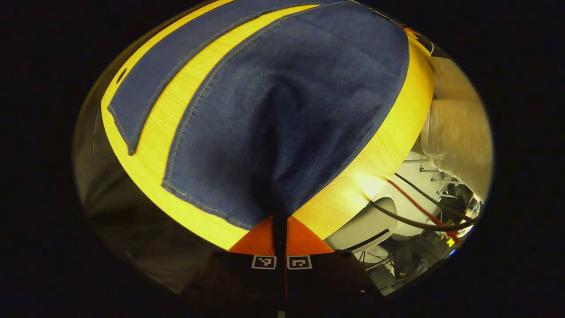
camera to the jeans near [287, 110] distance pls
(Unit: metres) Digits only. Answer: 0.116
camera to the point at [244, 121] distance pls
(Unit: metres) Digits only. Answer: 0.119
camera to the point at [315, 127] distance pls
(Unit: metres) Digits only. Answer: 0.117
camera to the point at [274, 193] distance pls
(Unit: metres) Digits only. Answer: 0.131
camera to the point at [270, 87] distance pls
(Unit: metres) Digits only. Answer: 0.111
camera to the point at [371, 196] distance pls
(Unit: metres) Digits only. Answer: 0.137
